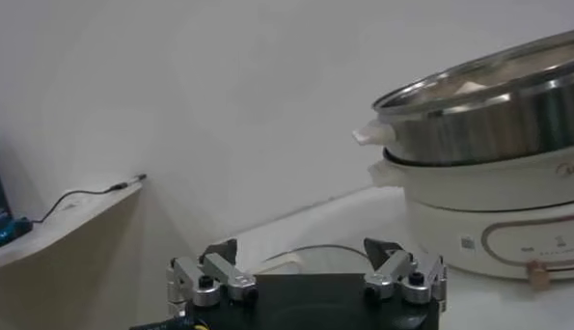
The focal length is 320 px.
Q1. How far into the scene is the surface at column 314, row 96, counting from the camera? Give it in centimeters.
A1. The surface at column 314, row 96 sits about 73.1 centimeters away.

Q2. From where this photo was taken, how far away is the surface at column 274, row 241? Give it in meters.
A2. Around 0.660 meters.

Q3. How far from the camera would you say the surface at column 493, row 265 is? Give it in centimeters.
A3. Close to 33.1 centimeters.

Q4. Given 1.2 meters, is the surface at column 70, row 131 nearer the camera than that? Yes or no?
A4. yes

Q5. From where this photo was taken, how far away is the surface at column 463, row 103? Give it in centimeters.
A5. Around 29.7 centimeters.

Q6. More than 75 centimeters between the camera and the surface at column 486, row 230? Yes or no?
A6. no

